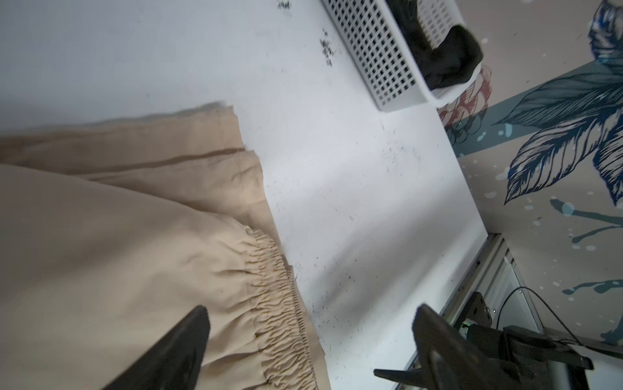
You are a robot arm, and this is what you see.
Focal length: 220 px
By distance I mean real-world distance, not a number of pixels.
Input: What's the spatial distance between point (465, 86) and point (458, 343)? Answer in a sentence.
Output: It comes to 43.9 centimeters.
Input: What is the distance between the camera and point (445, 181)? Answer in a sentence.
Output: I'd say 49.5 centimeters.
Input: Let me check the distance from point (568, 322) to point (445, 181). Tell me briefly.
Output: approx 47.0 centimeters
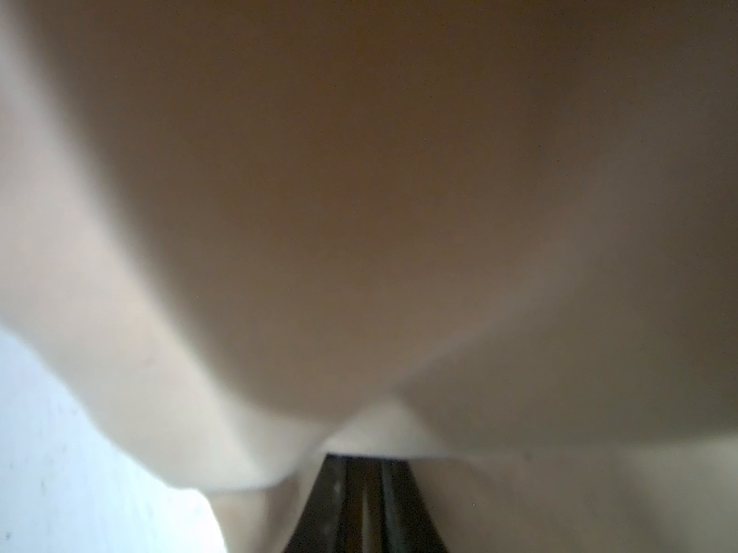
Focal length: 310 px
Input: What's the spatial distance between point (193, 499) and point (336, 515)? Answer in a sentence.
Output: It comes to 6.1 centimeters.
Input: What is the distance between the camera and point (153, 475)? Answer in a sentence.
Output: I'd say 9.8 centimeters.
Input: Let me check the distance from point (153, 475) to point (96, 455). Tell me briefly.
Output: approx 1.9 centimeters
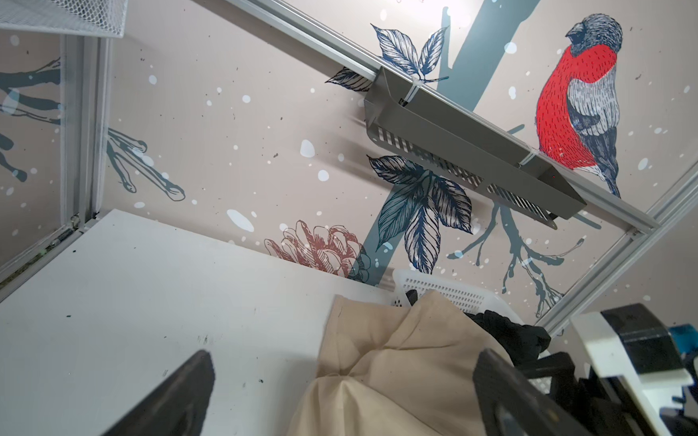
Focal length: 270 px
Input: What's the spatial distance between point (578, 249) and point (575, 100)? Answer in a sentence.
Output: It comes to 38.6 centimeters.
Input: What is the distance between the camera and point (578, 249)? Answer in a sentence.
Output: I'd say 74.0 centimeters.
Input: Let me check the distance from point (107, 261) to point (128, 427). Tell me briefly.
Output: approx 48.0 centimeters
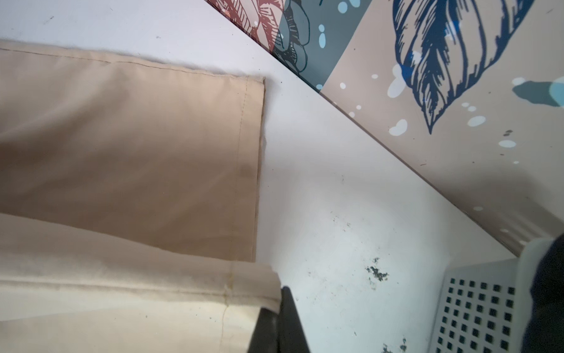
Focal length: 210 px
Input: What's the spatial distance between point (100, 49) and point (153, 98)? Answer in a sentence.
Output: It comes to 8.2 centimeters.
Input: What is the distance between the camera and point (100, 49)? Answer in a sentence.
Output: I'd say 24.4 centimeters.
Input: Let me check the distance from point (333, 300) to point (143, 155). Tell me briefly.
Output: approx 26.2 centimeters
